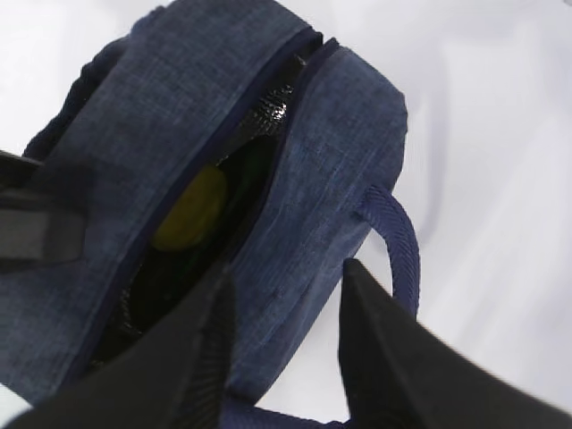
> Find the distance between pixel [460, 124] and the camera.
37.1 centimeters.
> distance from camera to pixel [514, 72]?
37.2 centimeters.
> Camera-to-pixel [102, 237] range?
17.4 centimeters.
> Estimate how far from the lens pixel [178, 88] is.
17.3 centimeters.
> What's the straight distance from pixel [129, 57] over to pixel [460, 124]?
28.5 centimeters.
